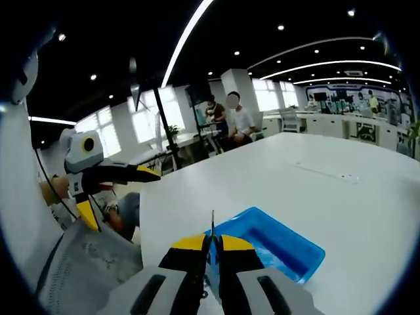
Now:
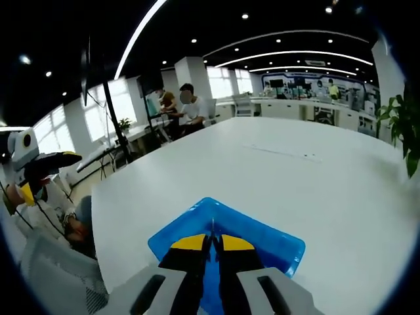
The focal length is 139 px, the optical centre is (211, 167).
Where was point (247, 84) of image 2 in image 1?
[292, 97]
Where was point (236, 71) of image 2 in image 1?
[281, 83]
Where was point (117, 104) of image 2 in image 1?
[166, 112]
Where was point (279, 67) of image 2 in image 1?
[322, 79]
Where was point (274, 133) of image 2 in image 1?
[317, 152]
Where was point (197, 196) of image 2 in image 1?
[243, 205]
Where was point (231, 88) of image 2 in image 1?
[277, 101]
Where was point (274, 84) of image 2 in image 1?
[318, 98]
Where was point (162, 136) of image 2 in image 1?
[210, 146]
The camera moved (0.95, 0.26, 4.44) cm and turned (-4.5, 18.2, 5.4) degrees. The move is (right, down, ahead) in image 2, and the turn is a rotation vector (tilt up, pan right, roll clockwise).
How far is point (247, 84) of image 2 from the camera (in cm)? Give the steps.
Same point in image 1: (292, 97)
Lens distortion: too large to triangulate
Estimated depth ≈ 586.5 cm
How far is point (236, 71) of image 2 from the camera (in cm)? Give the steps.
Same point in image 1: (281, 83)
Lens distortion: too large to triangulate
Estimated depth ≈ 536.5 cm
